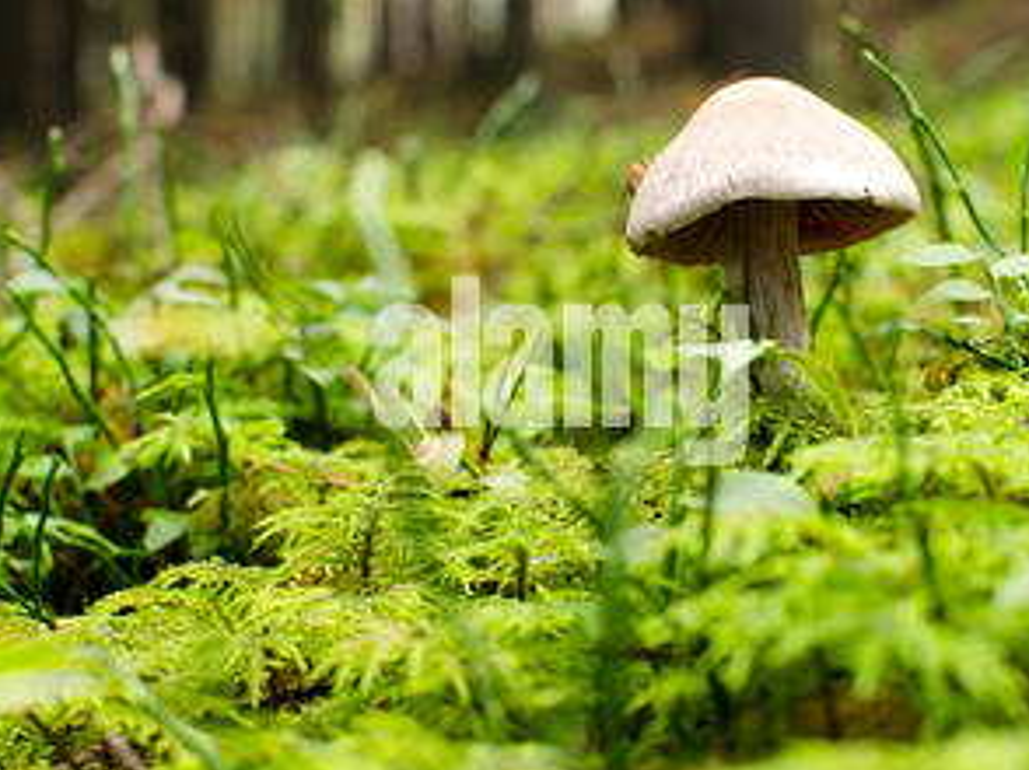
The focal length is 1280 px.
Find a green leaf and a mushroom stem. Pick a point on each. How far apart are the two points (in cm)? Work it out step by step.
Green leaf: at (22, 680), depth ≈ 15.1 cm
Mushroom stem: at (768, 285), depth ≈ 25.1 cm
Gap across the image ≈ 11.9 cm
Depth gap = 25.1 − 15.1 = 10.0 cm
Total distance = √(gap across the image² + depth gap²) = √(11.9² + 10.0²) = 15.5 cm
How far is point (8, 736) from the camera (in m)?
0.198
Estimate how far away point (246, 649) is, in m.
0.196
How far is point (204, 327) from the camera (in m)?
0.302
